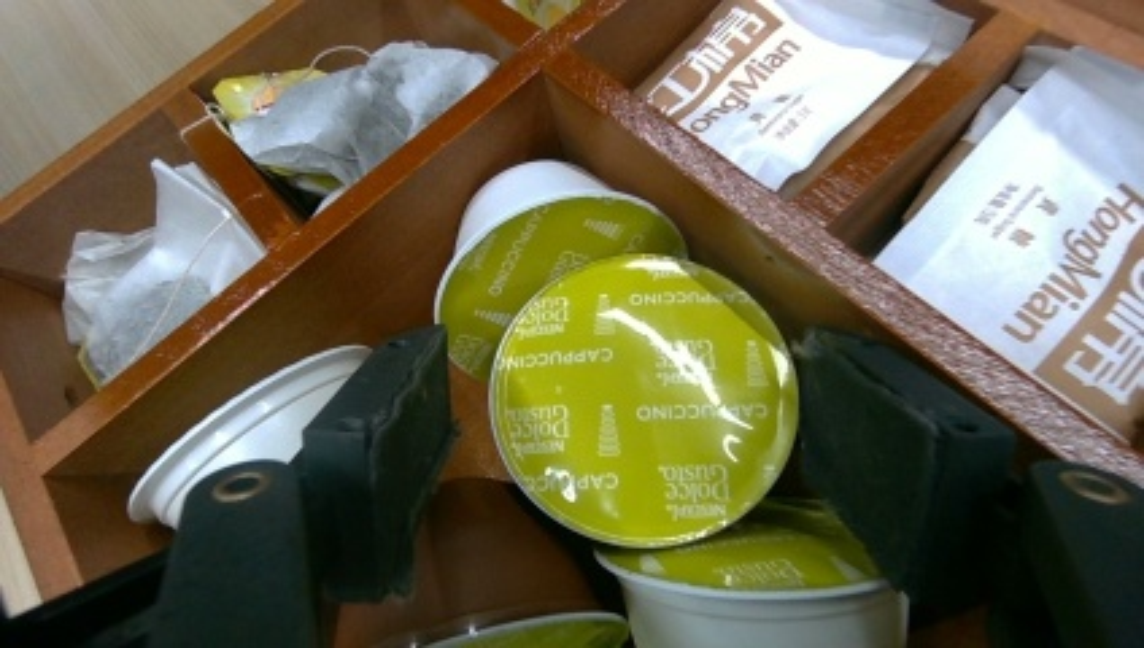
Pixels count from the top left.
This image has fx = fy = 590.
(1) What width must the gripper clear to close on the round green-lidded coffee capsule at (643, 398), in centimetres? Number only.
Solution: 4.6
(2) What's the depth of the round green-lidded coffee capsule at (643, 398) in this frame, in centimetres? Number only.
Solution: 9.9
